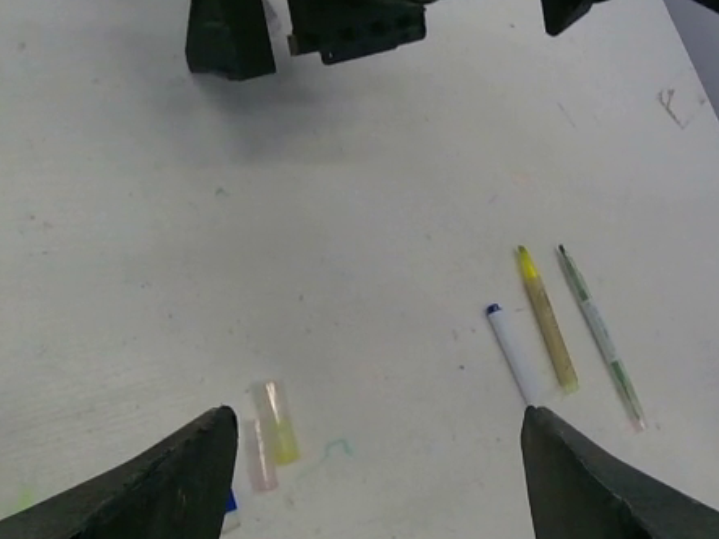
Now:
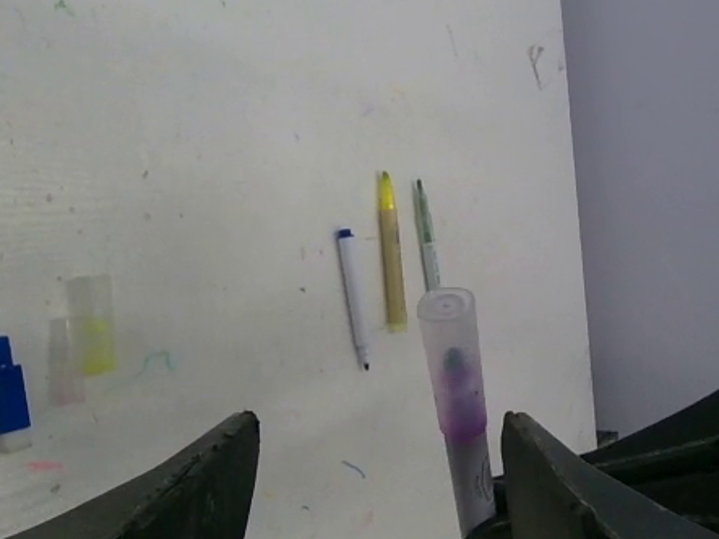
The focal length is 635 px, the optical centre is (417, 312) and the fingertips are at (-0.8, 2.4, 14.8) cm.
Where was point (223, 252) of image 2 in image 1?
[379, 347]
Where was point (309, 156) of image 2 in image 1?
[443, 250]
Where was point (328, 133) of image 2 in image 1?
[457, 227]
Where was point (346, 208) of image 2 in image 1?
[490, 287]
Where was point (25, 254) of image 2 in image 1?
[219, 375]
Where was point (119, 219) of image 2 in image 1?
[285, 337]
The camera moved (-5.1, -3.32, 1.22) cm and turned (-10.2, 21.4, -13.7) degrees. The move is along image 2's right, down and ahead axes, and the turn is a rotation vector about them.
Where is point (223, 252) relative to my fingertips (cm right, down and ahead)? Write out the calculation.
Match in image 1: (379, 347)
Lens distortion: small
Without the rotation = (379, 347) rotated by (10.2, -21.4, 13.7) degrees = (130, 189)
Parallax in x = 130 − 223 = -93 px
Pixels from centre = 130 − 417 = -287 px
Depth = (focal length × move right − pixels from centre × move ahead) / parallax = (635 × (-5.1) − (-287) × 1.22) / (-93) = (-3238.5 − (-350.14)) / (-93) = -2888.36 / (-93) = 31.1 cm
Right of the camera = (x − centre x) × depth / focal length = (223 − 417) × 31.1 / 635 = -9.5 cm
Down from the camera = (y − centre y) × depth / focal length = (252 − 312) × 31.1 / 635 = -2.9 cm
From the fingertips = (right, down, depth) − fingertips = (-9.5, -2.9, 31.1) − (-0.8, 2.4, 14.8) = (-8.7, -5.3, 16.3) cm
Between the fingers? no
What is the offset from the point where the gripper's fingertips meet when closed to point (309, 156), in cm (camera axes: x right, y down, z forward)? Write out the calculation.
Match in image 1: (443, 250)
Lens distortion: small
Without the rotation = (443, 250) rotated by (10.2, -21.4, 13.7) degrees = (226, 104)
Parallax in x = 226 − 309 = -83 px
Pixels from centre = 226 − 417 = -191 px
Depth = (focal length × move right − pixels from centre × move ahead) / parallax = (635 × (-5.1) − (-191) × 1.22) / (-83) = (-3238.5 − (-233.02)) / (-83) = -3005.48 / (-83) = 36.2 cm
Right of the camera = (x − centre x) × depth / focal length = (309 − 417) × 36.2 / 635 = -6.2 cm
Down from the camera = (y − centre y) × depth / focal length = (156 − 312) × 36.2 / 635 = -8.9 cm
From the fingertips = (right, down, depth) − fingertips = (-6.2, -8.9, 36.2) − (-0.8, 2.4, 14.8) = (-5.4, -11.3, 21.4) cm
Between the fingers? no
